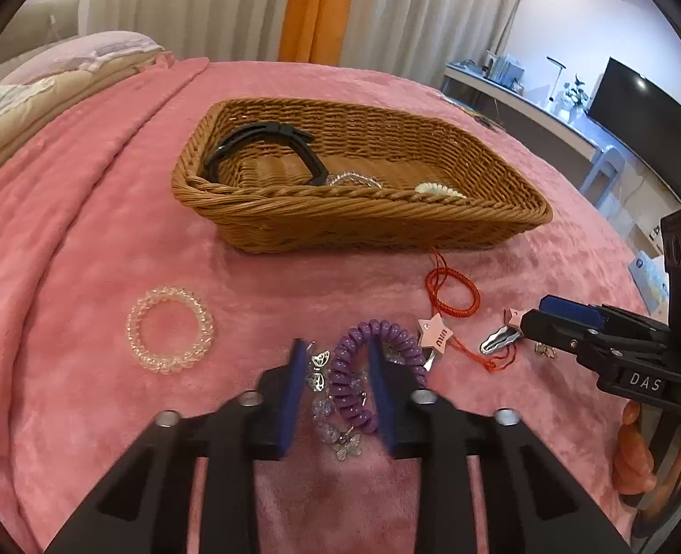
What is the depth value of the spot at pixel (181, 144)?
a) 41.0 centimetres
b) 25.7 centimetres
b
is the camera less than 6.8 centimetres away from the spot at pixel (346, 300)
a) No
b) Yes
a
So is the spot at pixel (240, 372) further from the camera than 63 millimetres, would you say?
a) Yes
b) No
a
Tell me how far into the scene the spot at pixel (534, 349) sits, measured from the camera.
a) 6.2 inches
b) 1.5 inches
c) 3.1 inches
a
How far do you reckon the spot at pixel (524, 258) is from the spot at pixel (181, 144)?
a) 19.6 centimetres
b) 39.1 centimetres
b
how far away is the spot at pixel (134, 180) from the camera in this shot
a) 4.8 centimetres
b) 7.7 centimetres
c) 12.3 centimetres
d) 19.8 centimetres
d
